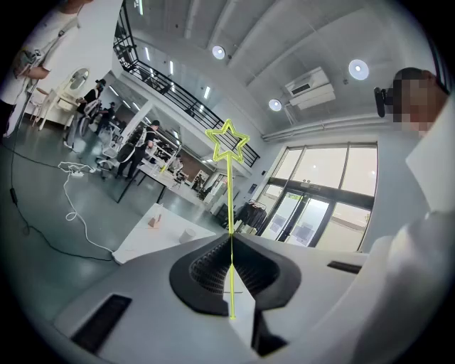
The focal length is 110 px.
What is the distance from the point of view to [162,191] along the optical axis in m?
1.67

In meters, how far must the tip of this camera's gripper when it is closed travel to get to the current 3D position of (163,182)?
1.93

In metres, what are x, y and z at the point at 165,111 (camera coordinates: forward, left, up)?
(3.291, 2.350, 2.593)

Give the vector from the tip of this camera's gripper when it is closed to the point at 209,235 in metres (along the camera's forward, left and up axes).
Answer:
(0.883, 0.200, -0.484)

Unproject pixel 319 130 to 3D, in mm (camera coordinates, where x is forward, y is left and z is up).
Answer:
(2994, -3240, 1796)

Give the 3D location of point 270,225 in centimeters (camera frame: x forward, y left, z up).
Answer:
(315.4, -132.7, -140.3)

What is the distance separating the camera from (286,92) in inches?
130.65

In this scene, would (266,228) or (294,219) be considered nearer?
(294,219)

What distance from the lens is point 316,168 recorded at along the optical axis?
295.6 centimetres

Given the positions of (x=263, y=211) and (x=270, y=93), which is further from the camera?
(x=270, y=93)

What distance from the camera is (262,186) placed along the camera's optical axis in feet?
13.57

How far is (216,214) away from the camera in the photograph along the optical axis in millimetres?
4508

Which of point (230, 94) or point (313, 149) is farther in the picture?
point (230, 94)

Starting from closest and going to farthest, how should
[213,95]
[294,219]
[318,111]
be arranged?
[294,219] → [318,111] → [213,95]

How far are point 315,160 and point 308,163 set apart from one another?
0.24 m

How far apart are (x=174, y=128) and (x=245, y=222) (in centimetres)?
548.6

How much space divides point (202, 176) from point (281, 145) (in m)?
5.07

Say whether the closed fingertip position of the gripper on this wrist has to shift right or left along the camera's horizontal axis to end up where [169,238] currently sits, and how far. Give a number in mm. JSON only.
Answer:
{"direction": "left", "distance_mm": 383}

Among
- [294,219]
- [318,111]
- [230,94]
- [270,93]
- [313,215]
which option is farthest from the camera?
[230,94]

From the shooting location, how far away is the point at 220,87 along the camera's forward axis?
4163mm

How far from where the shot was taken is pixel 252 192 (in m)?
4.17

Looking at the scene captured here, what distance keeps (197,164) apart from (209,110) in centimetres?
359.8

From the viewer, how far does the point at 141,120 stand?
3.06 meters

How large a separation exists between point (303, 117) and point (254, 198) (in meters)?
4.08

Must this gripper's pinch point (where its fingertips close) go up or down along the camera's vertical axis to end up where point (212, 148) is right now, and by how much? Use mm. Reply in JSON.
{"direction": "up", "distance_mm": 1361}

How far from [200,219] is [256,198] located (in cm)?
220.2

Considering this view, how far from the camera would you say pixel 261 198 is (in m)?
4.08
